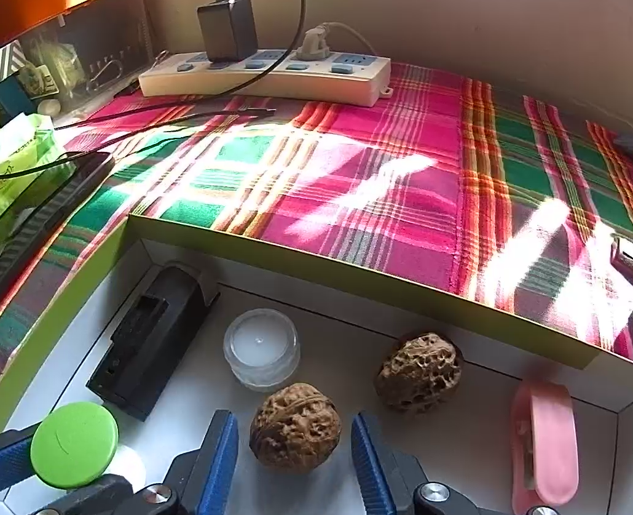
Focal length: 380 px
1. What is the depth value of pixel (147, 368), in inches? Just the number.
4.8
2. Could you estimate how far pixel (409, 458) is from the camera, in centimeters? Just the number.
8.6
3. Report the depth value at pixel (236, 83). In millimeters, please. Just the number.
320
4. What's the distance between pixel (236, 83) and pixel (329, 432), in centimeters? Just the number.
31.4
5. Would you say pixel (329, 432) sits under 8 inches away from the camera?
Yes
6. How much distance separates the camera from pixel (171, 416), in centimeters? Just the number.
12.7
